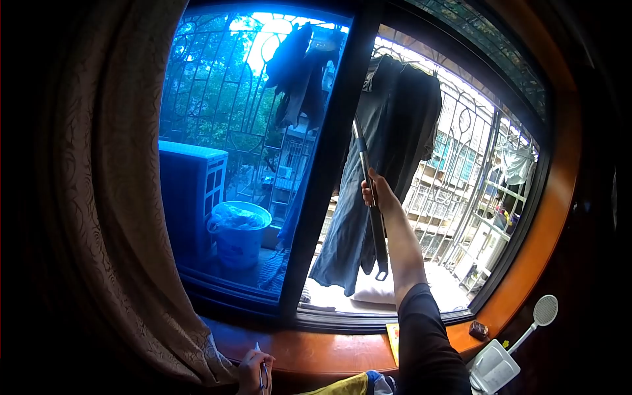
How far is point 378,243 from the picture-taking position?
20.55 inches

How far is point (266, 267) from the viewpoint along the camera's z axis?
94.7cm

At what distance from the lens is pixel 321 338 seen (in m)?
0.65

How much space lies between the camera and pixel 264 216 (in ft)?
3.12

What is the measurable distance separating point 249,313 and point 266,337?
10.9cm

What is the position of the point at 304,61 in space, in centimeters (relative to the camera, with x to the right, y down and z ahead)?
(-5.2, -48.0, 56.2)

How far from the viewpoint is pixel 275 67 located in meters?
0.66

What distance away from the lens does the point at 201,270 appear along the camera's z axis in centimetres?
82.4

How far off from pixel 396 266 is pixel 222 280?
599mm

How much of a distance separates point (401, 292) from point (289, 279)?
14.49 inches

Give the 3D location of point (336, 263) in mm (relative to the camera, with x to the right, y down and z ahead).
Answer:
(68, 243, 797)

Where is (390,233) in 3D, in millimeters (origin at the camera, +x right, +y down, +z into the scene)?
(164, 70, 446)

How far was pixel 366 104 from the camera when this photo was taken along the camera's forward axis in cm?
69.2

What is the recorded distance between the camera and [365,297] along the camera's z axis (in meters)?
0.86

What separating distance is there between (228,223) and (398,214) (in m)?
0.64

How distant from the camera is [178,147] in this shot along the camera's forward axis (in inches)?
30.63
